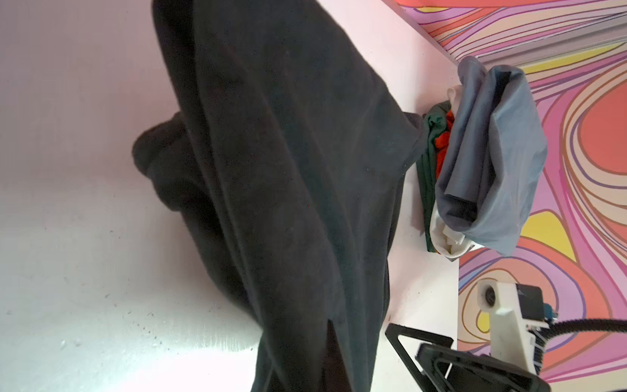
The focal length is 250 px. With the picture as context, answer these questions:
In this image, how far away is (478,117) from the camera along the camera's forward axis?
334mm

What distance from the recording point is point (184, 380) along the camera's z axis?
6.15 inches

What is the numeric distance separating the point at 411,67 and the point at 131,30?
0.356 metres

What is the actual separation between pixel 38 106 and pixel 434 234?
1.348 feet

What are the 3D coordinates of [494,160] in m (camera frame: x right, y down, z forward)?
(0.218, -0.041, 0.323)

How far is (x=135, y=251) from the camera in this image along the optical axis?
0.441 feet

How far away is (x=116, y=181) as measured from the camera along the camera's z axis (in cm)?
12.7

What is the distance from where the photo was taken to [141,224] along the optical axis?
136 millimetres

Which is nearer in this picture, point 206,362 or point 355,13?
point 206,362

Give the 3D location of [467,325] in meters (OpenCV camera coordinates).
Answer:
(0.369, 0.292, 0.639)

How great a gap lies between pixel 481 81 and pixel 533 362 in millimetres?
298

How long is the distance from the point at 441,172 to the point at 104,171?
360 mm

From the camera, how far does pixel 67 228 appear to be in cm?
11.3

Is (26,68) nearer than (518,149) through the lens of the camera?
Yes

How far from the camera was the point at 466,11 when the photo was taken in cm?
41.6

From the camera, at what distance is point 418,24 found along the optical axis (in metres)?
0.431

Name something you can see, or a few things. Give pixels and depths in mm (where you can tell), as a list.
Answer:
- dark green t-shirt [428,160]
- cloth [287,169]
- white t-shirt [448,239]: 373 mm
- red t-shirt [444,137]: 367 mm

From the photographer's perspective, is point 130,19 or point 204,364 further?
point 204,364
